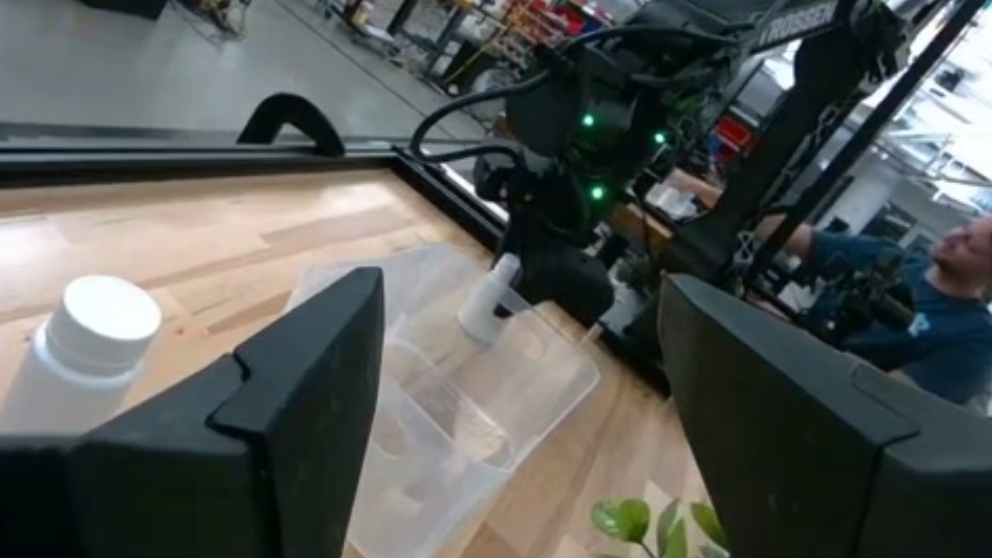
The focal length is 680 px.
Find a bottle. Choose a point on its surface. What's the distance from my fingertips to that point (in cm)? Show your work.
Where the fingertips would meet: pixel (533, 309), depth: about 11.0 cm
Bottle: pixel (80, 370), depth: about 24.4 cm
Ahead = object depth - fingertip depth = 24.4 - 11.0 = 13.4 cm
Right of the fingertips: about -15.1 cm
Down from the fingertips: about 4.6 cm
Straight-line distance = sqrt(ahead^2 + right^2 + down^2) = sqrt(13.4^2 + (-15.1)^2 + 4.6^2) = 20.7 cm
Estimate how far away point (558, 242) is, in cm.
50.5
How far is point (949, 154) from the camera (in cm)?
394.2
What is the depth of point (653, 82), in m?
0.458
